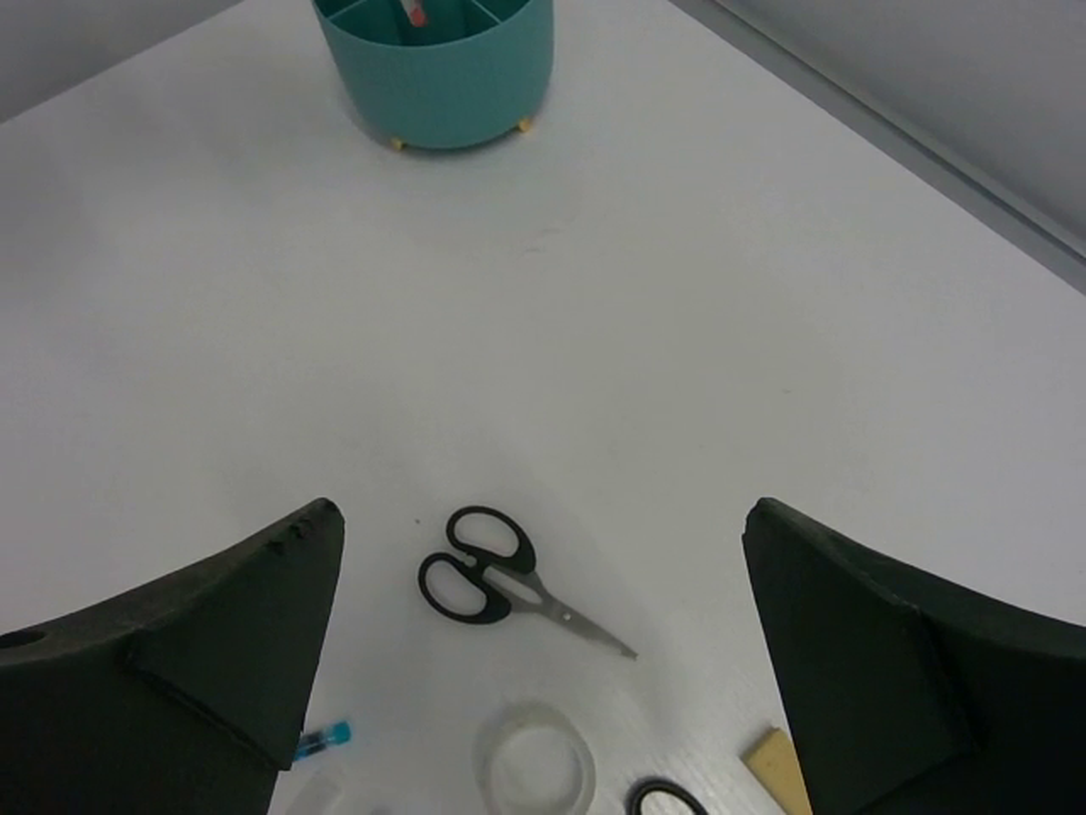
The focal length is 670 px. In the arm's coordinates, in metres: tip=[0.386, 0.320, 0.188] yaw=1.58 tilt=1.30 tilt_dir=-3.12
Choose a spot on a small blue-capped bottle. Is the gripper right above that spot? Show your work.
Small blue-capped bottle: at (336, 734)
Spot straight below the gripper: (563, 639)
Error right in the picture ≈ -0.106 m
Error up in the picture ≈ -0.043 m
Picture right, in the arm's axes = (cos(yaw), sin(yaw)) = (cos(1.58), sin(1.58)) = (-0.009, 1.000)
Picture up, in the arm's axes = (-sin(yaw), cos(yaw)) = (-1.000, -0.009)
Move = error right * picture right + error up * picture up = -0.106 * (-0.009, 1.000) + (-0.043) * (-1.000, -0.009) = (0.044, -0.106) m
Target = tip + move = (0.386, 0.320) + (0.044, -0.106) = (0.430, 0.214) m
Length of the move = sqrt(0.044^2 + (-0.106)^2) = 0.115 m
Lined up (within 0.02 m)? 0.115 >= 0.02, so no
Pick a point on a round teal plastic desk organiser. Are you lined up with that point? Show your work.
Round teal plastic desk organiser: at (459, 80)
Spot straight below the gripper: (563, 639)
Error right in the picture ≈ -0.056 m
Error up in the picture ≈ 0.304 m
Picture right, in the arm's axes = (cos(yaw), sin(yaw)) = (cos(1.58), sin(1.58)) = (-0.009, 1.000)
Picture up, in the arm's axes = (-sin(yaw), cos(yaw)) = (-1.000, -0.009)
Move = error right * picture right + error up * picture up = -0.056 * (-0.009, 1.000) + 0.304 * (-1.000, -0.009) = (-0.303, -0.059) m
Target = tip + move = (0.386, 0.320) + (-0.303, -0.059) = (0.083, 0.261) m
Length of the move = sqrt((-0.303)^2 + (-0.059)^2) = 0.309 m
Lined up (within 0.02 m)? 0.309 >= 0.02, so no
